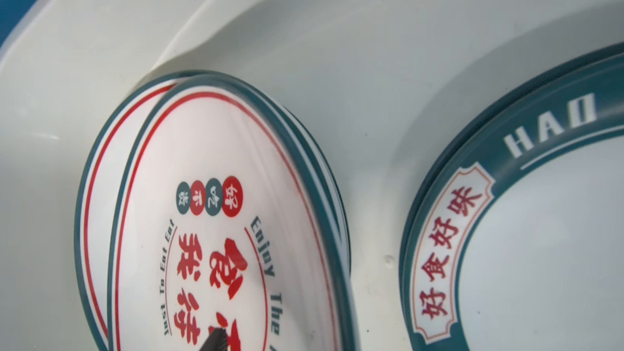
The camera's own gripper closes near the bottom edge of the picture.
In the left-right direction, the lettered plate @ (532, 270) is displaced from the claw by 110 millimetres right.
In the gripper's forward direction, the gap from the tips to the lettered plate @ (532, 270) measures 24 millimetres.
